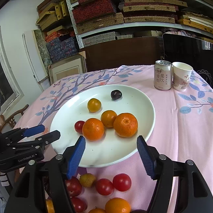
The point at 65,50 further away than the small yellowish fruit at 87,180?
Yes
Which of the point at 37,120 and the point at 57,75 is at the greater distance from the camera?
point at 57,75
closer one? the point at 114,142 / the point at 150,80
point at 114,142
